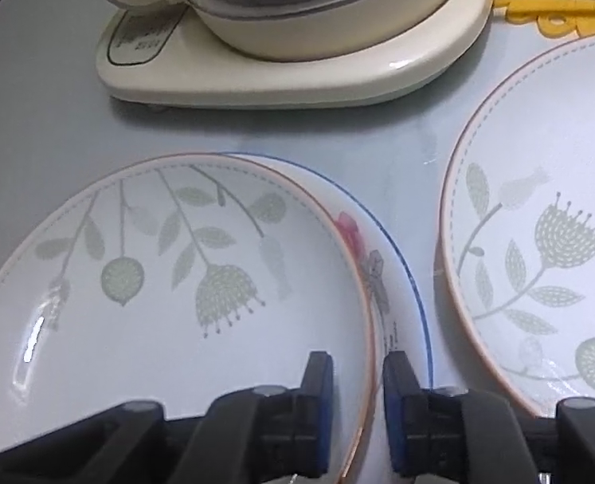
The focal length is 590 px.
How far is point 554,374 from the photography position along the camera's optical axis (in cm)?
18.2

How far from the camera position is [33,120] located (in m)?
0.394

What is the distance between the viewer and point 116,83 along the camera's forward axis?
1.029 ft

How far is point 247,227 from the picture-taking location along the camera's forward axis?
0.767 feet

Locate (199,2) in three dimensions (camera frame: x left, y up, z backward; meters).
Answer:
(0.050, 0.116, -0.270)

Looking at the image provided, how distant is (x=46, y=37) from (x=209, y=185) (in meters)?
0.332

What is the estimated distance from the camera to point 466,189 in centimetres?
20.7

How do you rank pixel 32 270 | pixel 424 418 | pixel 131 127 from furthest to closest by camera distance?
pixel 131 127 → pixel 32 270 → pixel 424 418

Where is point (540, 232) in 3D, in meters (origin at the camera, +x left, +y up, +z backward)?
(-0.092, 0.003, -0.213)

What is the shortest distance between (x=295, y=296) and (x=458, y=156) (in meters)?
0.078

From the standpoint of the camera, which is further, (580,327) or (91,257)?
(91,257)

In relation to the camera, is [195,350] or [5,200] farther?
[5,200]

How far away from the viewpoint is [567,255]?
0.209 meters

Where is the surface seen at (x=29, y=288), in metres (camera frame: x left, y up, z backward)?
(0.120, -0.021, -0.243)

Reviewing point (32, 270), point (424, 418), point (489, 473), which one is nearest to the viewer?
point (489, 473)

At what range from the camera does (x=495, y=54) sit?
0.280 meters

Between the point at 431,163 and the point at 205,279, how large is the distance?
11.1cm

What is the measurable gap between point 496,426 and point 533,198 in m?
0.153

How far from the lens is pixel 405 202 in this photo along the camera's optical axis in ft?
0.824

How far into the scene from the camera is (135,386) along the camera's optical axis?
8.69 inches

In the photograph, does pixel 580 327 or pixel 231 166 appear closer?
pixel 580 327

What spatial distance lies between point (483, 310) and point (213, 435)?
0.130 m
